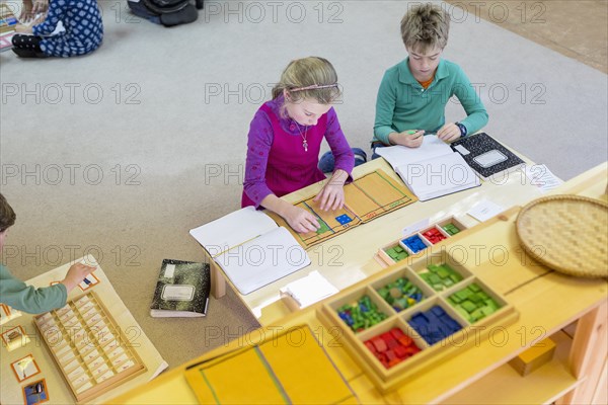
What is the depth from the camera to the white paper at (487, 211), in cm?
242.0
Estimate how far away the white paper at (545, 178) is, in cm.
255.9
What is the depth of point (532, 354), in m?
1.752
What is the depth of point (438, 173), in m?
2.568
